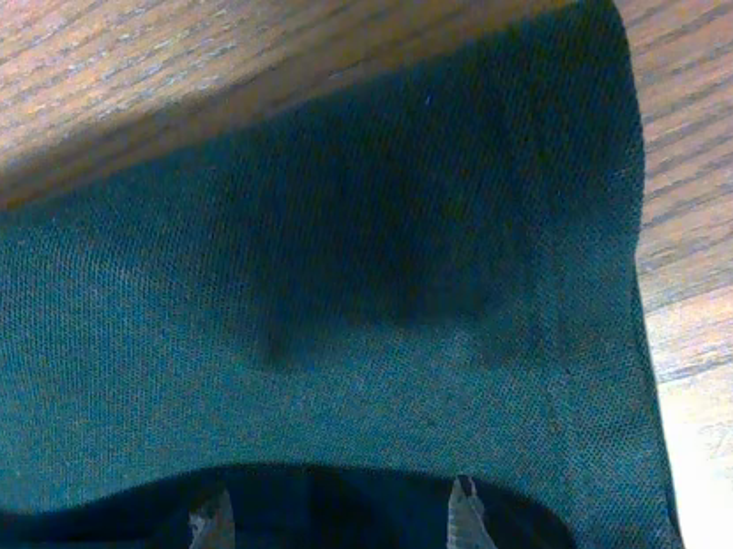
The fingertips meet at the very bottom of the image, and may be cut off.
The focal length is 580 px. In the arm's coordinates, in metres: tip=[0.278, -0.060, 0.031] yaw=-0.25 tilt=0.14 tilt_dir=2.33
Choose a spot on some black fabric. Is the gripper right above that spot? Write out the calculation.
Black fabric: pixel (332, 293)
Going straight down, the gripper lands at: (358, 408)
Error right in the picture ≈ -0.006 m
Error up in the picture ≈ 0.027 m
Picture right, in the arm's axes = (cos(yaw), sin(yaw)) = (cos(-0.25), sin(-0.25)) = (0.969, -0.247)
Picture up, in the arm's axes = (-sin(yaw), cos(yaw)) = (0.247, 0.969)
Move = error right × picture right + error up × picture up = -0.006 × (0.969, -0.247) + 0.027 × (0.247, 0.969) = (0.001, 0.028) m
Target = tip + move = (0.278, -0.060) + (0.001, 0.028) = (0.279, -0.032) m
Distance to move = √(0.001² + 0.028²) = 0.028 m
Lined up (within 0.02 m)? 0.028 ≥ 0.02, so no
